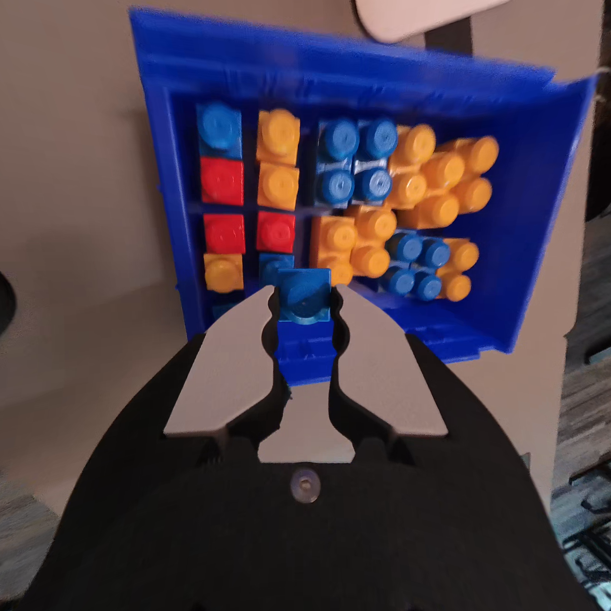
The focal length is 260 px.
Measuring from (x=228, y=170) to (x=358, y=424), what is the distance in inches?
7.11

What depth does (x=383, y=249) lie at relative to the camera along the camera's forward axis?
0.25 meters

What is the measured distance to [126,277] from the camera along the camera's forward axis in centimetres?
24.1

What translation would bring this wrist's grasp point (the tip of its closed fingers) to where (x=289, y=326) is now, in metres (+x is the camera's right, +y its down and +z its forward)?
(-0.017, 0.030, 0.118)

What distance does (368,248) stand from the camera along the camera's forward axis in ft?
0.75

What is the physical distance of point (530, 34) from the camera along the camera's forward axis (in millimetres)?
247

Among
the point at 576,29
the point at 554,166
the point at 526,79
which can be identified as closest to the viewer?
the point at 526,79

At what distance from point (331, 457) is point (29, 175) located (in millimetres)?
459

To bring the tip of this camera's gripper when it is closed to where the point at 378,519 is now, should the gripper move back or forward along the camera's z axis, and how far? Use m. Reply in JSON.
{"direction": "back", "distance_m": 0.099}

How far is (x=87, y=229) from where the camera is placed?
0.22m

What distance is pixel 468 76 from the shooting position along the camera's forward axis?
6.33 inches

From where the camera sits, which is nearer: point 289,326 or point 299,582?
point 299,582

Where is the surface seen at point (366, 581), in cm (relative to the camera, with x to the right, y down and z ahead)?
(0.9, 4.2, 3.9)

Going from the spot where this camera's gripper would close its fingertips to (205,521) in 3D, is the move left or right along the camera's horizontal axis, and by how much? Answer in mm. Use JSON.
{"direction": "left", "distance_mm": 18}

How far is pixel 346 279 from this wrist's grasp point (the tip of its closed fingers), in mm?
90

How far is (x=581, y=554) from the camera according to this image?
2.63 metres

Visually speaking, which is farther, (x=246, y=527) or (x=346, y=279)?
(x=346, y=279)

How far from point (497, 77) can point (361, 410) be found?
22.4 centimetres

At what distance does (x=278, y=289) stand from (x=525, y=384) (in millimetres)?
518

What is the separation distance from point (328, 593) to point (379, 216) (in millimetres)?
218

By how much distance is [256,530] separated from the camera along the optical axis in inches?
1.72

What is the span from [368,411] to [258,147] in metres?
0.20

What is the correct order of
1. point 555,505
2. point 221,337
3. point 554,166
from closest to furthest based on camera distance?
point 221,337
point 554,166
point 555,505

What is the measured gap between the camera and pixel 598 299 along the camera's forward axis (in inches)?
55.84

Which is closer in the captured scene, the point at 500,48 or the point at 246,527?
the point at 246,527

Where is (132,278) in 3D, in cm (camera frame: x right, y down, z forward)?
(-16.4, -2.6, 24.3)

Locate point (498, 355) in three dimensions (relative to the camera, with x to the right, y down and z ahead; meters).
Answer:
(0.300, 0.077, 0.397)
